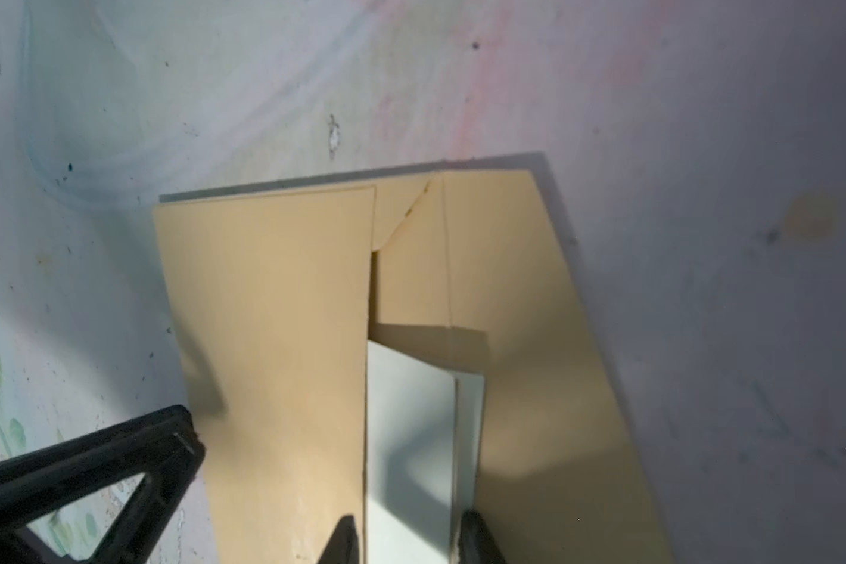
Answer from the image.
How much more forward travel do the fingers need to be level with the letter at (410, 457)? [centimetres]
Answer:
Roughly 1.0 cm.
